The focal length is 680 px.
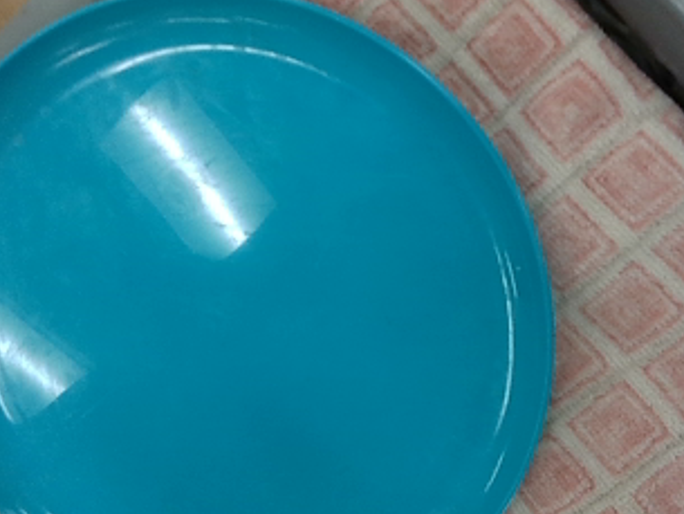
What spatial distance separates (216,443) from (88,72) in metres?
0.11

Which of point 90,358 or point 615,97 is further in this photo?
point 90,358

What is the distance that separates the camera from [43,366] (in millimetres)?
203

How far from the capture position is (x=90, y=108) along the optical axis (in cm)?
18.5

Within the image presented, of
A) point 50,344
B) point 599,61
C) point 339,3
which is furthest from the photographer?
point 50,344

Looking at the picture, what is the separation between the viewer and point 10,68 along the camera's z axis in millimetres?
180

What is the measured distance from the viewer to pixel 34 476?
0.678ft

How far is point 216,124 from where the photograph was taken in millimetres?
181

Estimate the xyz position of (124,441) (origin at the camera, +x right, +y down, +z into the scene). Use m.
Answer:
(-0.063, 0.053, 0.201)

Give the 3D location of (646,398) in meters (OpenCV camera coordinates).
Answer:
(0.074, 0.034, 0.166)

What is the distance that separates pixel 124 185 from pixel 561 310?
0.12m

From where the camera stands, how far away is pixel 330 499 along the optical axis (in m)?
0.19

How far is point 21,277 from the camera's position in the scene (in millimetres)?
199

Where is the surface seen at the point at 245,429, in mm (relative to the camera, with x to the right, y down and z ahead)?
(-27, 48, 190)

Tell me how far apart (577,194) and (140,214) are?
114 mm

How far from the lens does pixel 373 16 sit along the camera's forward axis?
0.18 meters

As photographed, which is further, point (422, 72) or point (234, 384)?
point (234, 384)

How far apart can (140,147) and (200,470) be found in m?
0.09

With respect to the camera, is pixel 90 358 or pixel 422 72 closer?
pixel 422 72

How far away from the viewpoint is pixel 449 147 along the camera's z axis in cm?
16.5

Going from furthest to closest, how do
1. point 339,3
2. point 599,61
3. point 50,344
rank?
point 50,344 > point 339,3 > point 599,61

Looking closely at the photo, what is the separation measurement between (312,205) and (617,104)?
0.08 m

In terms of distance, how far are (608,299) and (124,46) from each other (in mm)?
138
